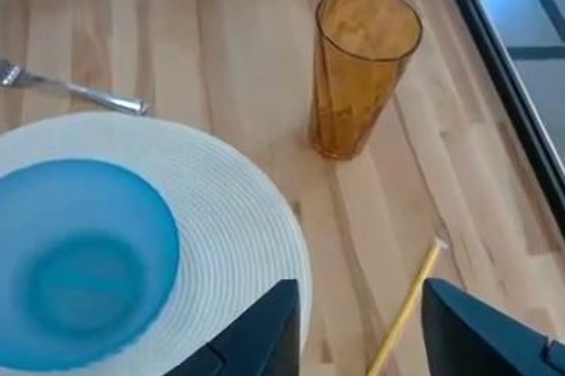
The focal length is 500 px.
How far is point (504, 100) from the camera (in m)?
0.61
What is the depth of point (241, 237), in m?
0.47
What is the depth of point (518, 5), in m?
2.05
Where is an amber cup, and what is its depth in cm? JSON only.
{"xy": [361, 68], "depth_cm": 40.5}
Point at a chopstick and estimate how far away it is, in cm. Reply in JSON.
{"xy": [373, 370], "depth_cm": 43.5}
